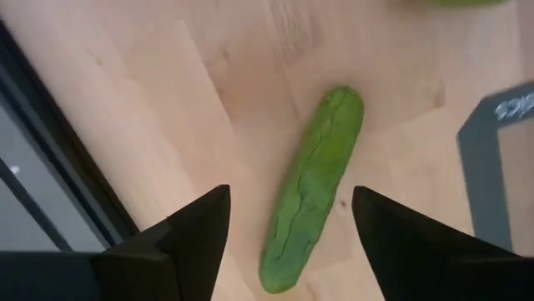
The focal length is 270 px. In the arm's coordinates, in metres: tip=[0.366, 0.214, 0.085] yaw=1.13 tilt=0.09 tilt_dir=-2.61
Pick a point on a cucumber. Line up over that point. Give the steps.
Cucumber: at (310, 188)
Going straight down, the gripper lands at: (293, 144)
Gap right in the picture: about 0.011 m
Gap up in the picture: about -0.021 m
Picture right, in the arm's axes = (cos(yaw), sin(yaw)) = (cos(1.13), sin(1.13)) = (0.427, 0.904)
Picture up, in the arm's axes = (-sin(yaw), cos(yaw)) = (-0.904, 0.427)
Move = gap right * picture right + gap up * picture up = 0.011 * (0.427, 0.904) + (-0.021) * (-0.904, 0.427) = (0.024, 0.001) m
Goal = tip + move = (0.366, 0.214) + (0.024, 0.001) = (0.390, 0.215) m
Length of the move = sqrt(0.024^2 + 0.001^2) = 0.024 m
Lined up to begin with (within 0.02 m)? 0.024 >= 0.02, so no
